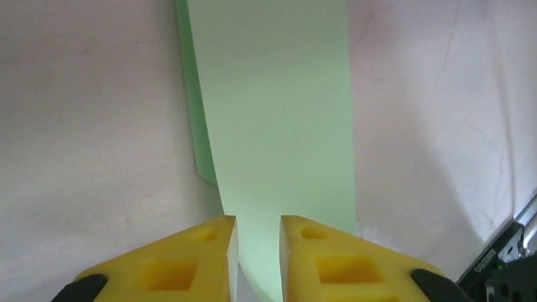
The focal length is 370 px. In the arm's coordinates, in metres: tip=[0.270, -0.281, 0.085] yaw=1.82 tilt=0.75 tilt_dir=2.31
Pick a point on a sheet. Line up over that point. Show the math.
Sheet: at (271, 79)
Where the gripper would land: (149, 171)
Error right in the picture ≈ 0.063 m
Error up in the picture ≈ 0.032 m
Picture right, in the arm's axes = (cos(yaw), sin(yaw)) = (cos(1.82), sin(1.82)) = (-0.247, 0.969)
Picture up, in the arm's axes = (-sin(yaw), cos(yaw)) = (-0.969, -0.247)
Move = error right × picture right + error up × picture up = 0.063 × (-0.247, 0.969) + 0.032 × (-0.969, -0.247) = (-0.047, 0.053) m
Target = tip + move = (0.270, -0.281) + (-0.047, 0.053) = (0.223, -0.228) m
Length of the move = √((-0.047)² + 0.053²) = 0.071 m
Lined up already (within 0.02 m)? 0.071 ≥ 0.02, so no
